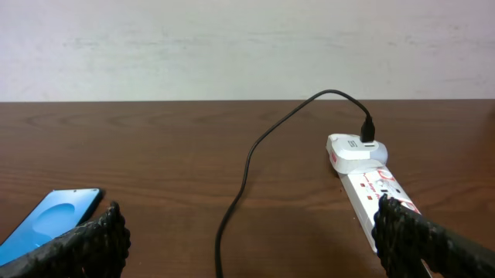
Should the end effector go left or right so it's aligned with the phone @ column 66, row 208?
Answer: Easy: left.
Should the end effector go left or right so it's aligned with the white adapter @ column 358, row 158?
Answer: Easy: right.
How far does the TCP still need to travel forward to reach the level of the phone @ column 66, row 208?
Answer: Roughly 7.0 in ahead of the tips.
Determine if the end effector, advanced 4 in along its pointing direction, would still be short of the white adapter @ column 358, row 158.
Answer: Yes
